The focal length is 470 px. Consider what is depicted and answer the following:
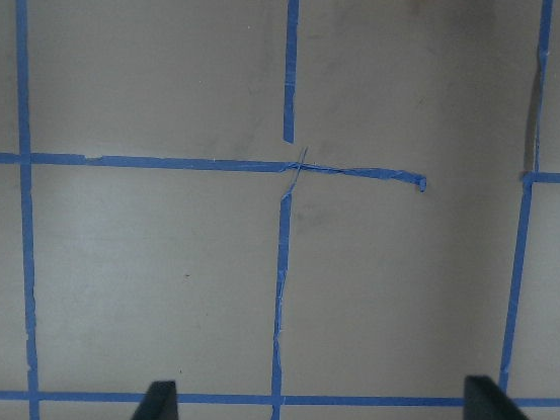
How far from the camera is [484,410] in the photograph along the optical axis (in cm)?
12.8

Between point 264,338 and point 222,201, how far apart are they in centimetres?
14.7

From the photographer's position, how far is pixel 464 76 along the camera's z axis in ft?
1.471

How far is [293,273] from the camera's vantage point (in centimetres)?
46.9

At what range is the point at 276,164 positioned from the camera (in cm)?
45.3

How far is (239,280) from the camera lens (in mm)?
468

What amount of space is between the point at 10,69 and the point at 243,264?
28.0 cm

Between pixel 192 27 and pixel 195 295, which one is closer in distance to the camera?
pixel 192 27

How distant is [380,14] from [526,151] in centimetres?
19.4

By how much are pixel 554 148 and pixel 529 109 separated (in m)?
0.047

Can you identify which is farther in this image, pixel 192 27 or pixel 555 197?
pixel 555 197

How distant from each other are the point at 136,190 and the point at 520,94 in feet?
1.246

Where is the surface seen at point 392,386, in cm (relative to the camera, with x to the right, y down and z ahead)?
(11.8, 18.6, 49.1)

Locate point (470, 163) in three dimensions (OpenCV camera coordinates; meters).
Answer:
(0.186, -0.046, 0.461)

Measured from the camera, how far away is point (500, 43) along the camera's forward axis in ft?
1.461

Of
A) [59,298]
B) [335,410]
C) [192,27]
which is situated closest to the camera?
[192,27]

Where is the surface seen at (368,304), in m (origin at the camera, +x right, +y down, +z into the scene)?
(0.090, 0.096, 0.477)

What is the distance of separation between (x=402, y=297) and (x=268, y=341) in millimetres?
144

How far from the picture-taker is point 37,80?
0.433 metres

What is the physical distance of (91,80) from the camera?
1.427 ft

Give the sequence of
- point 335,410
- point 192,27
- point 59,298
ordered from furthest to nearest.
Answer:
point 335,410, point 59,298, point 192,27

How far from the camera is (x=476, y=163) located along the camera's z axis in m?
0.461
